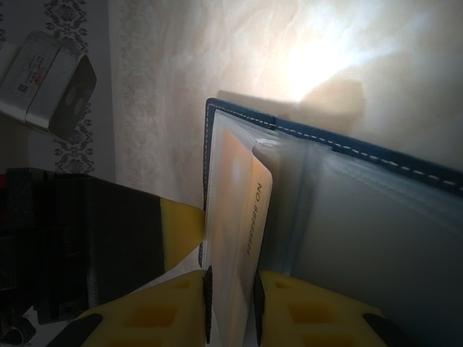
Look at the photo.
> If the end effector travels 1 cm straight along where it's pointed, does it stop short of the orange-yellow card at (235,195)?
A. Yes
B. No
A. Yes
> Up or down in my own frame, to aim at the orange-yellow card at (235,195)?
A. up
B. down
A. up
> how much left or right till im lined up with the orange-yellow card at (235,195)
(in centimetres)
0.1 cm right
